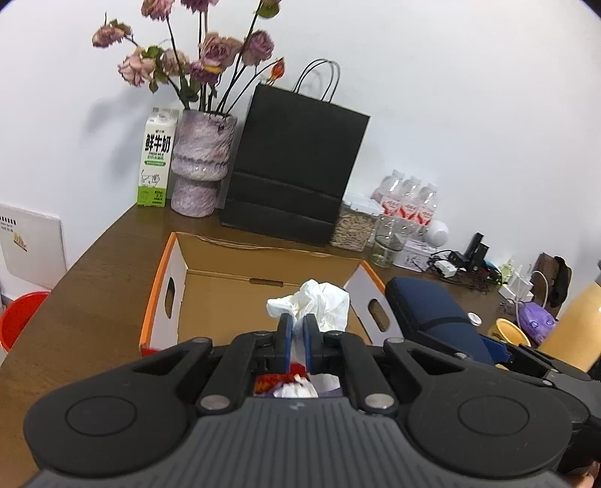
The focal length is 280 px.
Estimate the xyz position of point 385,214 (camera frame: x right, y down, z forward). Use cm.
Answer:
(22.1, -9.4, 69.2)

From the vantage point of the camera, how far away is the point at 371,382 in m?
0.067

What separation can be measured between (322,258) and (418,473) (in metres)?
0.444

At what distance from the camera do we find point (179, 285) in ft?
1.229

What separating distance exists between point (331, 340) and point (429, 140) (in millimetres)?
758

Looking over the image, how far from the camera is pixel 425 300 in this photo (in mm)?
213

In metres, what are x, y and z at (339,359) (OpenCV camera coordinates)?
(0.015, 0.039, 0.096)

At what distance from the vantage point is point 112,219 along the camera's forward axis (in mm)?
703

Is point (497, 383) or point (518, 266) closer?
point (497, 383)

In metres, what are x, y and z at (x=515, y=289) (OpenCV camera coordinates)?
(0.733, 0.130, 0.732)

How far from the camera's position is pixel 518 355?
0.161 m

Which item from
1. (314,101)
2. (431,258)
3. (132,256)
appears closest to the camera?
(132,256)

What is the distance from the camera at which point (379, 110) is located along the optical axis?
636 millimetres

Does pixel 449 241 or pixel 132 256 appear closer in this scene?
pixel 132 256

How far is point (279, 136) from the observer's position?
55.4 centimetres

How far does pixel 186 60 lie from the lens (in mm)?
457

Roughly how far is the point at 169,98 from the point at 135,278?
0.471 metres

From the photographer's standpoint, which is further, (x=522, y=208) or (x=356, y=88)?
(x=522, y=208)

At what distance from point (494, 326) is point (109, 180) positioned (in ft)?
3.262

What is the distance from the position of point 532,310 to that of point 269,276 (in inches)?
28.60

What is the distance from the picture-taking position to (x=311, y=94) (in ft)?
2.004

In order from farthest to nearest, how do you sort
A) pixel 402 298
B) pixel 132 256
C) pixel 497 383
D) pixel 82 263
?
pixel 132 256, pixel 82 263, pixel 402 298, pixel 497 383

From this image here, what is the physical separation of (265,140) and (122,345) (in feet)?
1.529
